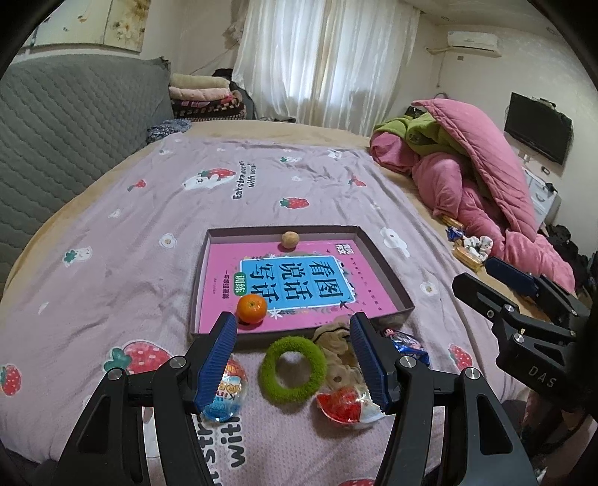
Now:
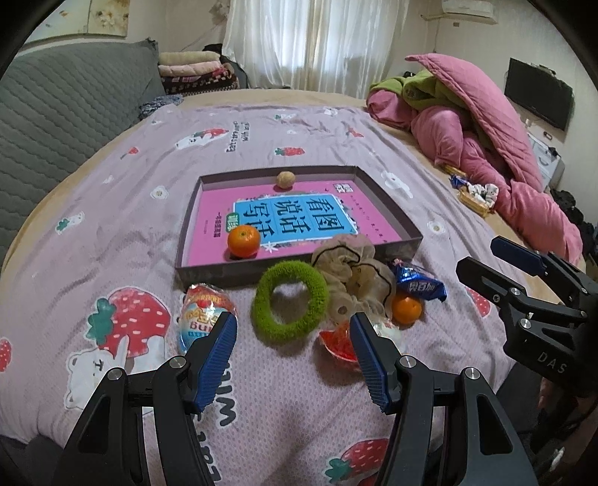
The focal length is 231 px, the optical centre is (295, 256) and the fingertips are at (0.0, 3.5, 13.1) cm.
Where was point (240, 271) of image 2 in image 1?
[249, 338]
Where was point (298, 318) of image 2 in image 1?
[299, 386]
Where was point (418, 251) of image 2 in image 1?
[409, 317]
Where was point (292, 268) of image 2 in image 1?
[297, 345]
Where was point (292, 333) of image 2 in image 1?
[294, 398]
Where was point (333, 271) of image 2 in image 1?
[332, 347]
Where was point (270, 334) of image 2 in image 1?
[275, 397]
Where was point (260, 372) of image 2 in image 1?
[265, 425]
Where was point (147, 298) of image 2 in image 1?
[162, 355]
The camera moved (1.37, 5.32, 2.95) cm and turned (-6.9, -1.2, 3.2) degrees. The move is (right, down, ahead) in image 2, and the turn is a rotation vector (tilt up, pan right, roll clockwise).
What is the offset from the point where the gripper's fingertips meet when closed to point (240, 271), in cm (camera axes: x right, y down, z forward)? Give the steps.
Match in image 1: (249, 338)
Lens distortion: too large to triangulate
Depth by eye ≈ 23.6 cm
Right of the camera = (x - centre x) × depth / focal length = (240 - 295) × 23.6 / 231 = -5.6 cm
Down from the camera = (y - centre y) × depth / focal length = (271 - 256) × 23.6 / 231 = 1.5 cm
Offset = (right, down, depth) - fingertips = (-5.6, 1.5, 23.6) - (0.0, 3.5, 13.1) = (-5.6, -2.0, 10.5) cm
If I closed now, would that point be between the fingertips? no
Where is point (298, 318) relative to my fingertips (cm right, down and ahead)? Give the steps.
Match in image 1: (299, 386)
Lens distortion: too large to triangulate
Depth by eye ≈ 19.4 cm
Right of the camera ≈ 0.3 cm
Down from the camera ≈ 5.4 cm
Offset = (right, down, depth) - fingertips = (0.3, 5.4, 19.4) - (0.0, 3.5, 13.1) = (0.3, 1.9, 6.3) cm
If I closed now, would that point be between the fingertips? no
